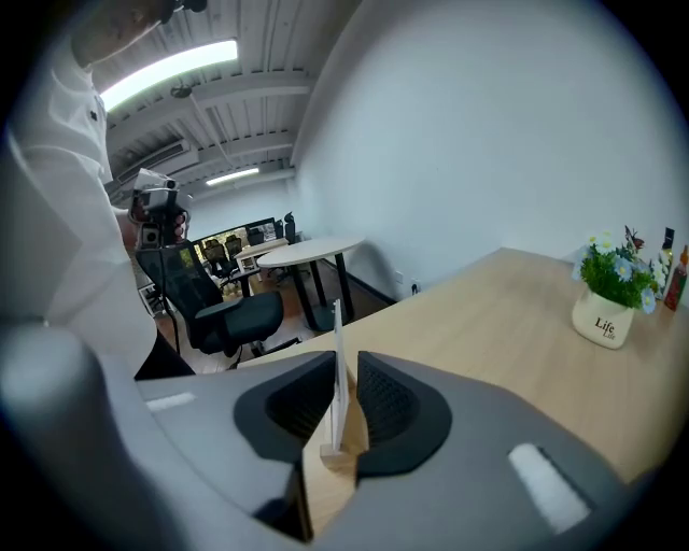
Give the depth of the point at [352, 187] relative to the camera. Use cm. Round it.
161cm
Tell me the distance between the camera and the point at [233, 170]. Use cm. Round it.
377cm
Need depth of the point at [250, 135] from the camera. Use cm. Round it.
254cm
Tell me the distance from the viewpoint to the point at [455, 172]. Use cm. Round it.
63cm
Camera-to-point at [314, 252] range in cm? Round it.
114cm
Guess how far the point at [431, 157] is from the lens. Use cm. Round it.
72cm
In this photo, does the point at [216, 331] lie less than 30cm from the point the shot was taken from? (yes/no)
no
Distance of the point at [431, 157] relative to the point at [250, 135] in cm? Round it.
385cm
